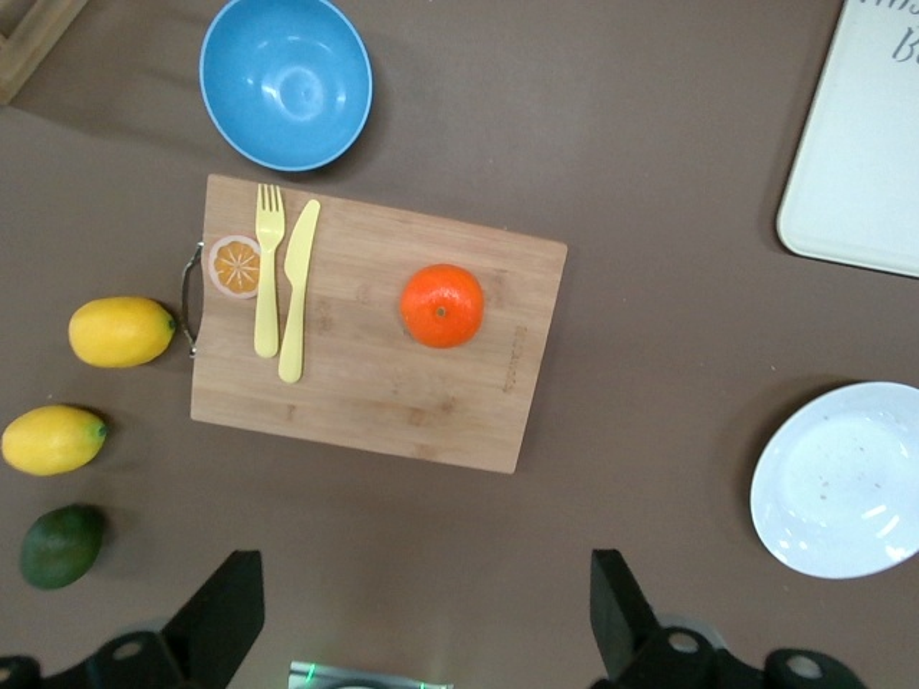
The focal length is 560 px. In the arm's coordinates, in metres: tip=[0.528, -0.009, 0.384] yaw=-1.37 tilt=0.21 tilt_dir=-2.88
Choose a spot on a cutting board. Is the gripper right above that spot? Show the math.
Cutting board: pixel (375, 391)
Going straight down, the gripper lands at: (446, 313)
Error right in the image ≈ -0.072 m
Error up in the image ≈ -0.090 m
Image right, in the arm's axes = (cos(yaw), sin(yaw)) = (cos(-1.37), sin(-1.37)) = (0.199, -0.980)
Image up, in the arm's axes = (-sin(yaw), cos(yaw)) = (0.980, 0.199)
Move = error right · image right + error up · image up = -0.072 · (0.199, -0.980) + (-0.090) · (0.980, 0.199) = (-0.103, 0.053) m
New position = tip + move = (0.528, -0.009) + (-0.103, 0.053) = (0.425, 0.044) m
Distance to move = √((-0.103)² + 0.053²) = 0.116 m
Lined up (within 0.02 m)? 0.116 ≥ 0.02, so no
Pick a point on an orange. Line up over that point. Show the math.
Orange: pixel (441, 305)
Going straight down, the gripper lands at: (446, 313)
Error right in the image ≈ -0.004 m
Error up in the image ≈ 0.007 m
Image right, in the arm's axes = (cos(yaw), sin(yaw)) = (cos(-1.37), sin(-1.37)) = (0.199, -0.980)
Image up, in the arm's axes = (-sin(yaw), cos(yaw)) = (0.980, 0.199)
Move = error right · image right + error up · image up = -0.004 · (0.199, -0.980) + 0.007 · (0.980, 0.199) = (0.006, 0.005) m
New position = tip + move = (0.528, -0.009) + (0.006, 0.005) = (0.534, -0.004) m
Distance to move = √(0.006² + 0.005²) = 0.008 m
Lined up to begin with (within 0.02 m)? 0.008 < 0.02, so yes
